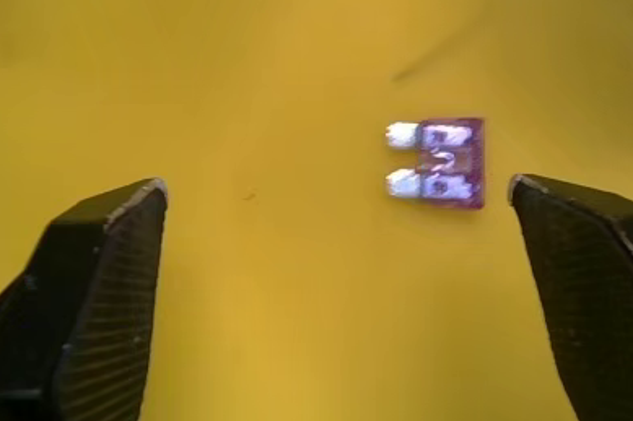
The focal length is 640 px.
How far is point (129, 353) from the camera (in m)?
0.078
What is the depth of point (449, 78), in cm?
13.4
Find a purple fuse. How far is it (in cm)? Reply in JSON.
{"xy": [445, 163], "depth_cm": 12.6}
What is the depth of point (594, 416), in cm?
7.8
